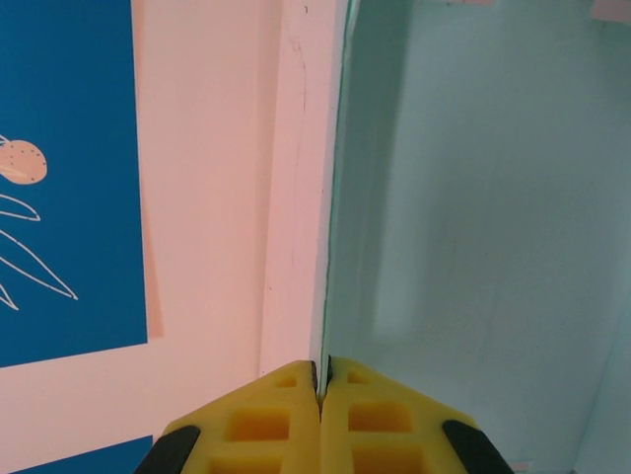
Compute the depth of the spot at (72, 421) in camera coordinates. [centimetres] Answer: 40.3 centimetres.
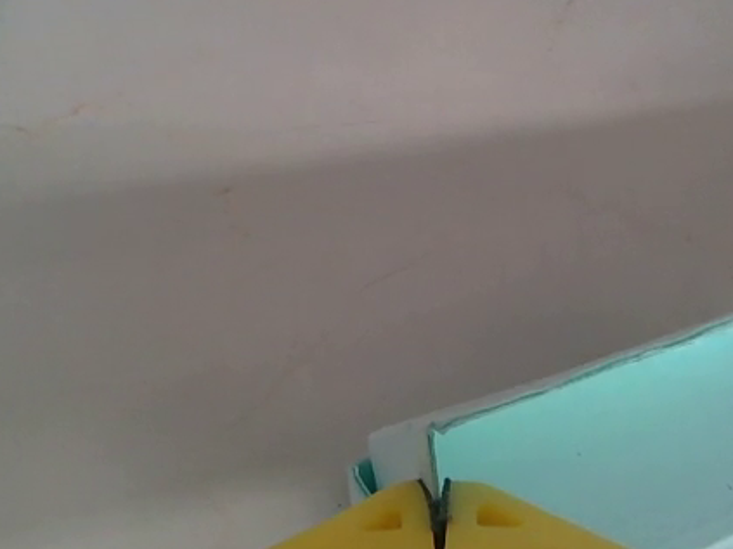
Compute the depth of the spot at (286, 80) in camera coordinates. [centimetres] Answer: 19.7 centimetres.
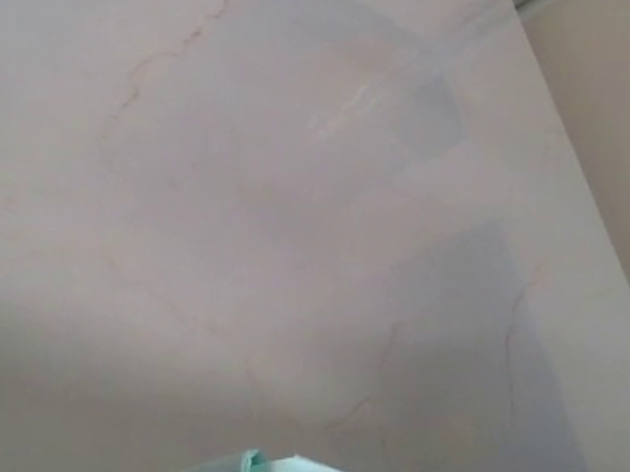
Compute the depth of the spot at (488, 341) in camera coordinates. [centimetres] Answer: 41.0 centimetres.
